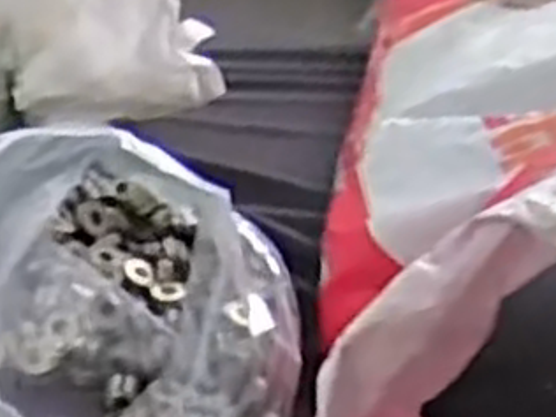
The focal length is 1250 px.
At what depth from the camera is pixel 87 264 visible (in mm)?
706

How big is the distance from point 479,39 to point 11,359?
0.414 m

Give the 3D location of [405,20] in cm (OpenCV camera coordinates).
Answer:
(10.2, -15.1, 103.5)

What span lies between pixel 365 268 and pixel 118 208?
0.161 meters

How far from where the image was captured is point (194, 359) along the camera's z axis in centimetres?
65.3

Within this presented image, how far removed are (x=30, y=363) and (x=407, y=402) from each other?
20.7cm

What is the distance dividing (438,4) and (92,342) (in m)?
0.471

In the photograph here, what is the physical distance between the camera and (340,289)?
2.383 feet

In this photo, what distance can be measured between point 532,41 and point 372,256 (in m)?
0.242

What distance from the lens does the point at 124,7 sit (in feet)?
2.770

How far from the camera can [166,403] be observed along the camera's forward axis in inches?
26.08

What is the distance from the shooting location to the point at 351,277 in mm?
719

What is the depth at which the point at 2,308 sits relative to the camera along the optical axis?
69.2cm

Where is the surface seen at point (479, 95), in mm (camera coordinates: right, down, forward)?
(130, -73, 835)

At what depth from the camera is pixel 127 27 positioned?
2.766ft

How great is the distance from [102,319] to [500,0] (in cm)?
44.2

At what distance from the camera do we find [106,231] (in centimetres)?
75.1

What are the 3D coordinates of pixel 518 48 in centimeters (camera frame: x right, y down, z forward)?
(15.9, -10.6, 86.2)

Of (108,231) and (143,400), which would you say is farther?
(108,231)
